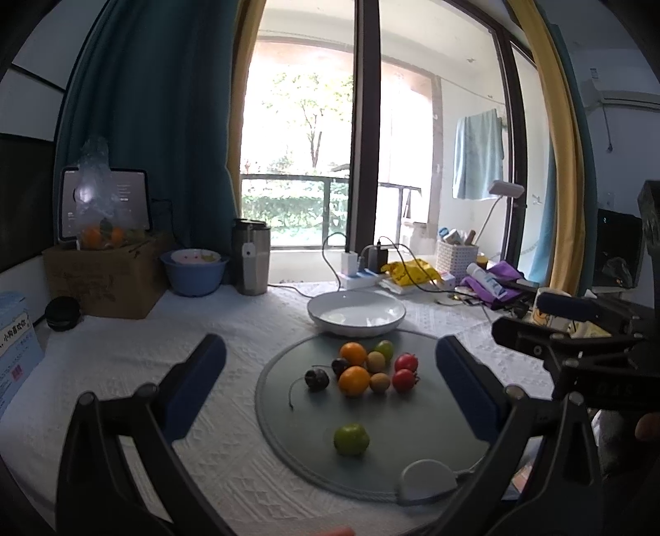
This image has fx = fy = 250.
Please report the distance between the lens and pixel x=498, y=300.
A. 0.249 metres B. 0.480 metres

B

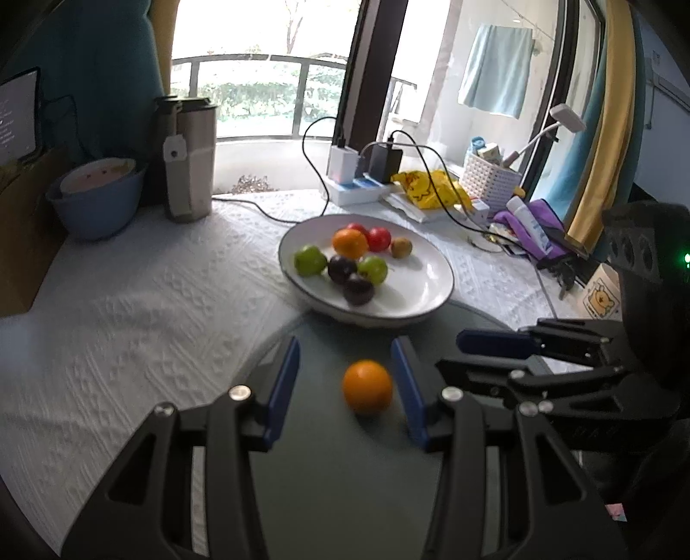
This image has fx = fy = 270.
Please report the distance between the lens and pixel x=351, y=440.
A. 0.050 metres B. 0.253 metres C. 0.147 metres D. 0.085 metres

C

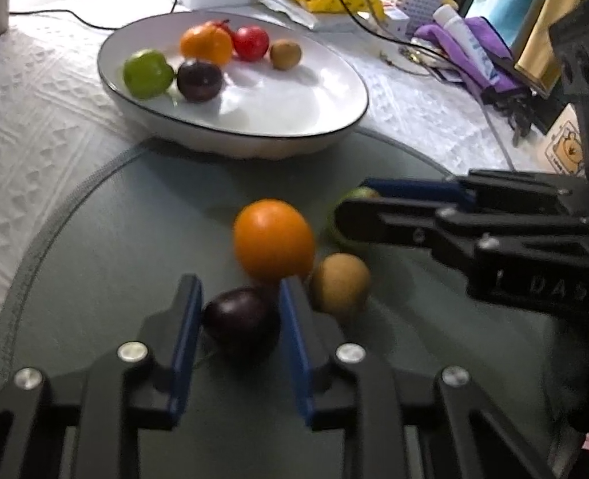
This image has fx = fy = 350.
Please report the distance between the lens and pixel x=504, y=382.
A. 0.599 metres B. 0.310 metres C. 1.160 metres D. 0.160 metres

D

